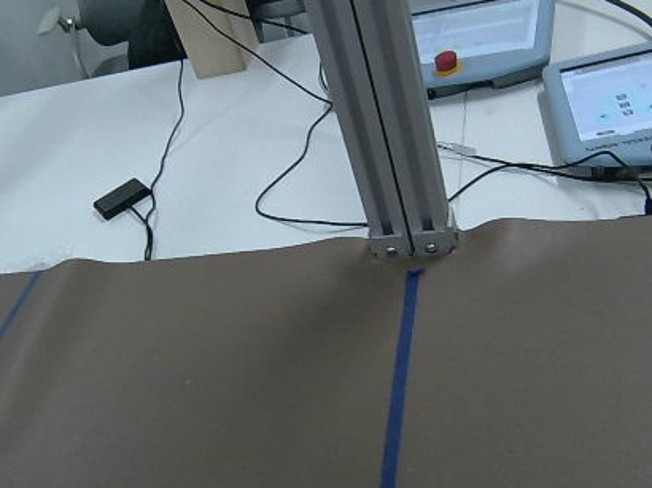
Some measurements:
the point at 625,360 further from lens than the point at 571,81 Nope.
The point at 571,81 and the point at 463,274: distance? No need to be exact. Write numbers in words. Forty-two centimetres.
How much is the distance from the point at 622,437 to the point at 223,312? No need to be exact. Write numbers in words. Thirty-three centimetres.
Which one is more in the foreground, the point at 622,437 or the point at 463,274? The point at 622,437.
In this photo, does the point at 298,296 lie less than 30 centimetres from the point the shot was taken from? Nope.
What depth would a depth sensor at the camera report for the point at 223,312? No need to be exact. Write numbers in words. Sixty-two centimetres.
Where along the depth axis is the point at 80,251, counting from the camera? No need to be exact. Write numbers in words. Ninety-six centimetres.
